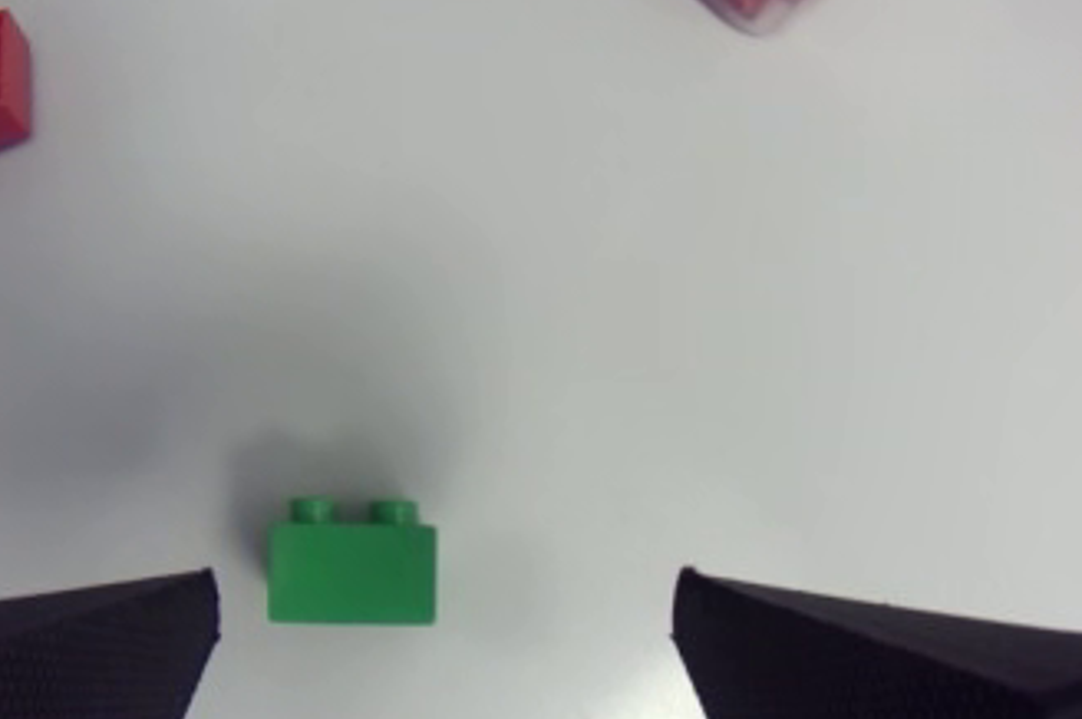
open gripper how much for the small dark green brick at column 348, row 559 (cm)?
roughly 2.1 cm

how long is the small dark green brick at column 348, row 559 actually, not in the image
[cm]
roughly 3.2 cm

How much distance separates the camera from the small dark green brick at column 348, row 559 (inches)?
roughly 5.3 in

